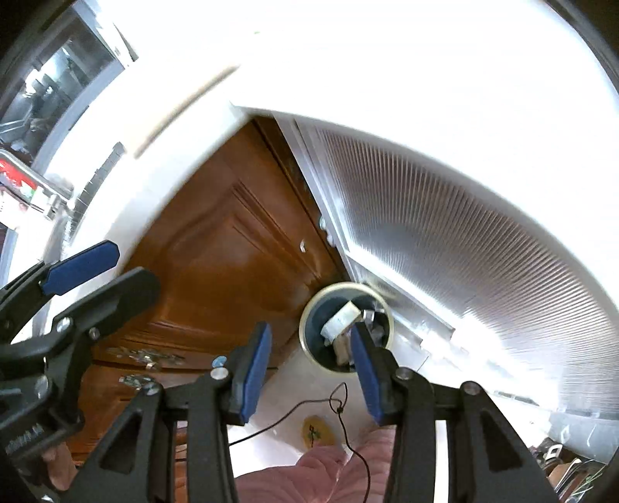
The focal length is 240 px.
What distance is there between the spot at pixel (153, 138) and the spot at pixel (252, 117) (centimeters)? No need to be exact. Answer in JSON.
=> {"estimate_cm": 10}
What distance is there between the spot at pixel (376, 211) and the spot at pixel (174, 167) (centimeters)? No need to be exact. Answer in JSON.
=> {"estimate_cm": 21}
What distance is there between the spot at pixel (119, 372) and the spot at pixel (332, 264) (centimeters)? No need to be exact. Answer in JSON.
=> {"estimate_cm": 51}
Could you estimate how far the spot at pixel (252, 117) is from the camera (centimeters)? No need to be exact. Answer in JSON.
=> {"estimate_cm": 19}
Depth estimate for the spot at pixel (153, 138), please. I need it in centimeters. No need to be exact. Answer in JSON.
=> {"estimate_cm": 16}
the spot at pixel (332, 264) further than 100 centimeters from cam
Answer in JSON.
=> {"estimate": false}
